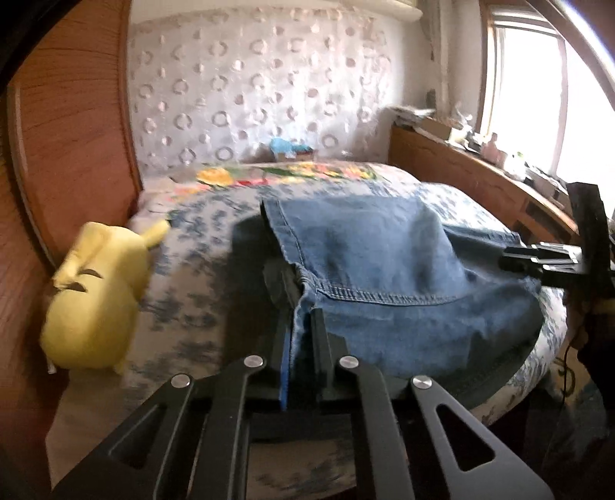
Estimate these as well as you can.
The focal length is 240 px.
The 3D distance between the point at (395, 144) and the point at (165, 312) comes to 2.3 m.
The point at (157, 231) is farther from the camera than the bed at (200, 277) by 0.3 m.
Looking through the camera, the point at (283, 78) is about 1.5 m away.
